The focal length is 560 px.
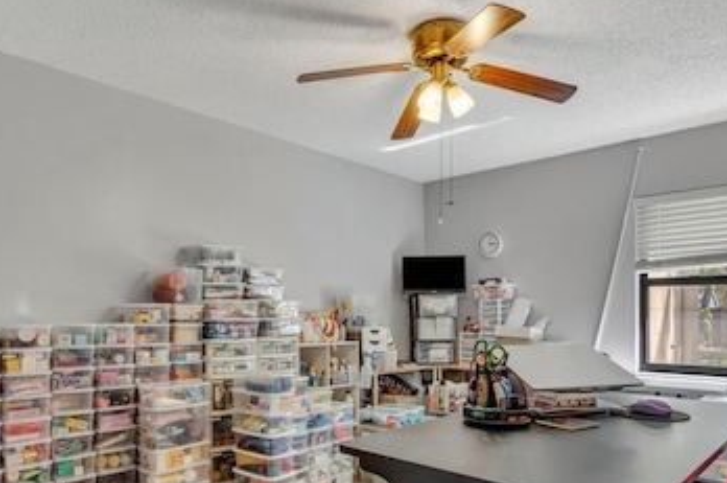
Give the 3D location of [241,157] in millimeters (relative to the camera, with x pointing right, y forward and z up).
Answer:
(-865, 4044, 562)

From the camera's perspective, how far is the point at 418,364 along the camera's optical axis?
4.82 meters

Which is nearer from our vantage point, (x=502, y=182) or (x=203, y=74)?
(x=203, y=74)

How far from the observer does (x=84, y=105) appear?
3279 mm

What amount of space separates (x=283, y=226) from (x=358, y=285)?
0.94 m

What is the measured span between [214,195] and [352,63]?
4.53 ft

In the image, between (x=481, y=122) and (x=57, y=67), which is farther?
(x=481, y=122)

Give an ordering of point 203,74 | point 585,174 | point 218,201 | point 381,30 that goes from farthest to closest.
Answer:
point 585,174
point 218,201
point 203,74
point 381,30

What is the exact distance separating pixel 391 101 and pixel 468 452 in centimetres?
271

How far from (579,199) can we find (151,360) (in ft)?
11.5

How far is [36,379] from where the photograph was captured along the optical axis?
8.79ft

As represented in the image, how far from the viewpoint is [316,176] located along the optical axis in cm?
460

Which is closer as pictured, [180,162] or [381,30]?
[381,30]

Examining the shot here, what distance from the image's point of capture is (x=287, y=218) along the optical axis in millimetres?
4320

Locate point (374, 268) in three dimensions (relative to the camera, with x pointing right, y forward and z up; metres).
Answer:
(0.10, 5.03, -0.27)

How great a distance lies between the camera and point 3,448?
251cm

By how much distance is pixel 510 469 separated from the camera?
107 centimetres

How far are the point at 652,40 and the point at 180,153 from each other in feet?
8.96

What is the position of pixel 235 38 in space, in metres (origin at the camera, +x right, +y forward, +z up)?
(-0.62, 2.82, 0.94)

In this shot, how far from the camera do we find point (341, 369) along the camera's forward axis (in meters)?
4.22

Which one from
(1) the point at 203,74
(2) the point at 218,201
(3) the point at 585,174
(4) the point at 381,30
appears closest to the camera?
(4) the point at 381,30

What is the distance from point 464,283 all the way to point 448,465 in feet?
13.6

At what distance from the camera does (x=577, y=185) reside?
4.69m
